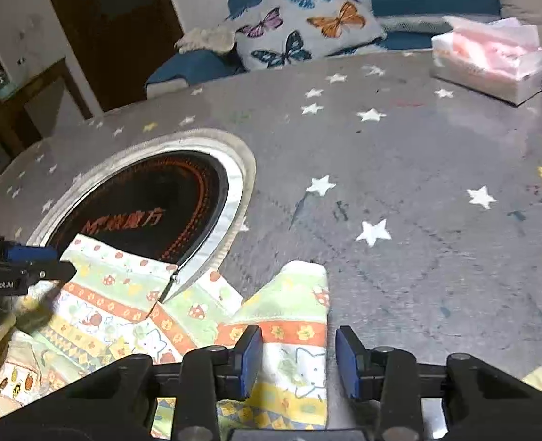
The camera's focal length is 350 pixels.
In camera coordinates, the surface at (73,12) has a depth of 1.838 metres.
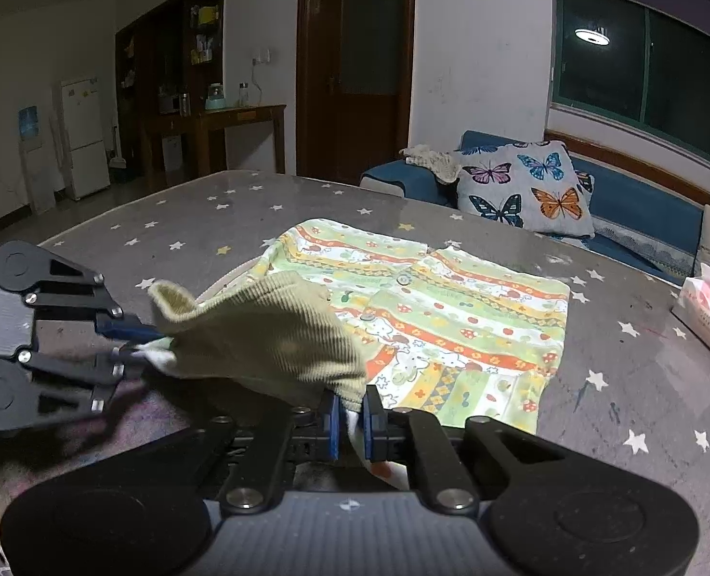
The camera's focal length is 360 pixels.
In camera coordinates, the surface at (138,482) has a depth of 0.051 metres.
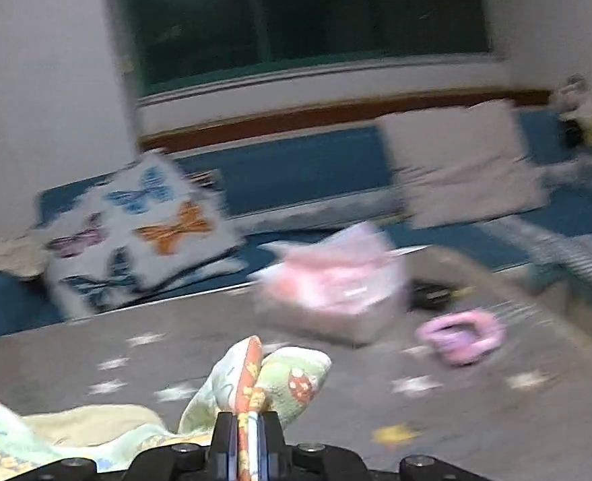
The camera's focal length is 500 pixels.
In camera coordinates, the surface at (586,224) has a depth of 1.549 metres.
